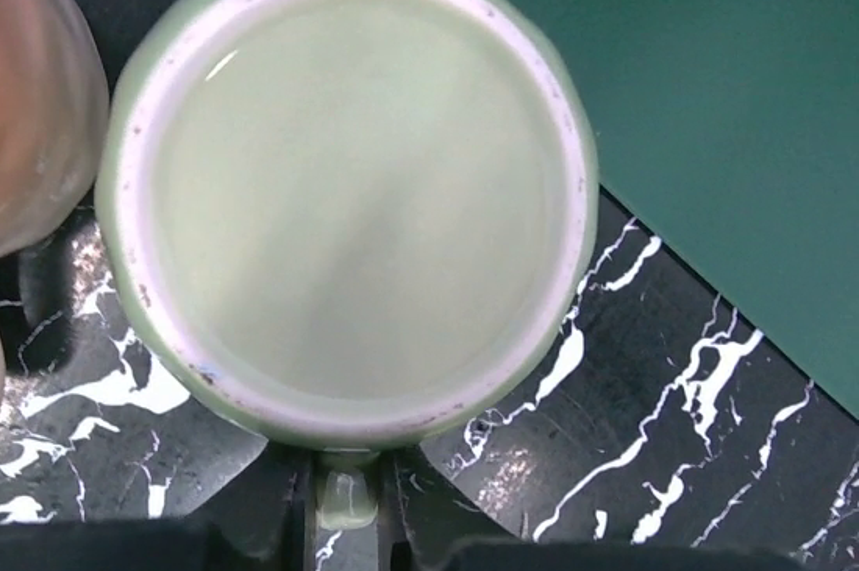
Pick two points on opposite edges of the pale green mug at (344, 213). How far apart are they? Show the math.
Physical size ≈ 7.4 cm
Edge pixels: (97, 213), (595, 213)
Size in the image = 595 − 97 = 498 px
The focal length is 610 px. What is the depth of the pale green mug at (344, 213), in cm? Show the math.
Distance = focal length × physical size ÷ size in the image = 610 × 7.4 ÷ 498 = 9.1 cm
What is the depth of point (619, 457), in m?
0.214
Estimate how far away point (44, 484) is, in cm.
18.2
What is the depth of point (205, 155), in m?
0.084
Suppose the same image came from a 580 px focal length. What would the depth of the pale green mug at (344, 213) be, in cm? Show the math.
Distance = focal length × physical size ÷ size in the image = 580 × 7.4 ÷ 498 = 8.6 cm
